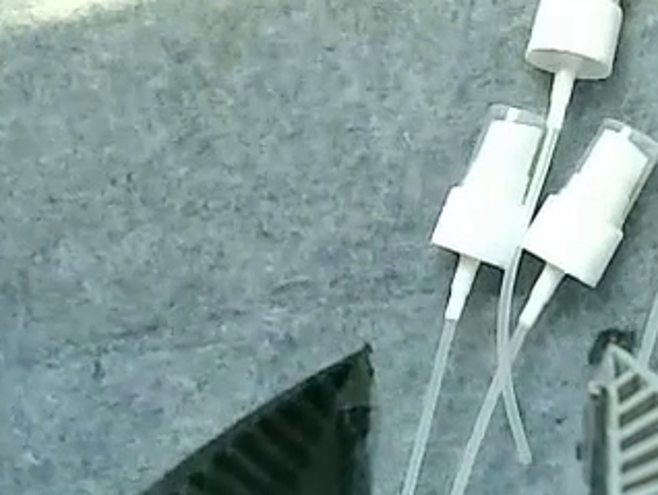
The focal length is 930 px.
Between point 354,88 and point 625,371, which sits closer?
point 625,371

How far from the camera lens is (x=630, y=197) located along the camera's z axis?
0.236 meters

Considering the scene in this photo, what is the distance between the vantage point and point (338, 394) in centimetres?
12.6

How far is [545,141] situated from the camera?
24.0 cm

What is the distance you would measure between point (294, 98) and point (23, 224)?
96 millimetres

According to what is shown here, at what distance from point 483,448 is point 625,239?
0.228 ft

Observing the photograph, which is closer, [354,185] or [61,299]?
[354,185]

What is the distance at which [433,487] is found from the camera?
0.857ft

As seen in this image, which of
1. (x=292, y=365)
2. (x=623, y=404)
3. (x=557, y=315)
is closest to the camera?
(x=623, y=404)

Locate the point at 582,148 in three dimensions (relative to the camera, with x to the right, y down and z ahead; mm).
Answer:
(69, -27, 250)

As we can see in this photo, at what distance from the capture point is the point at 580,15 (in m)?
0.232

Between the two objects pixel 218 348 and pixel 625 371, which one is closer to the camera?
pixel 625 371

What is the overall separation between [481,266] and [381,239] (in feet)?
0.098

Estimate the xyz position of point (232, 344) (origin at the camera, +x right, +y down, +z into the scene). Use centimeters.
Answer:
(-2.8, 2.9, 28.0)

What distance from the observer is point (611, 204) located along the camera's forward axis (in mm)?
233

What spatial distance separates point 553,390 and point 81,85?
0.170 metres

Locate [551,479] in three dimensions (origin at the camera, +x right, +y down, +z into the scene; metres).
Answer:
(0.060, 0.063, 0.251)

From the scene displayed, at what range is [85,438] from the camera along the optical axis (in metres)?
0.293

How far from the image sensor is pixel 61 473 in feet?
0.970

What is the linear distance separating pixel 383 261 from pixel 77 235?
0.320 feet

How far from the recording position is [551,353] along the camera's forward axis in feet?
0.826

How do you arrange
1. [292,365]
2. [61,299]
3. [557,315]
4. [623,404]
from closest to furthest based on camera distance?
[623,404] → [557,315] → [292,365] → [61,299]

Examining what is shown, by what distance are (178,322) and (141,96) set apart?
0.229ft
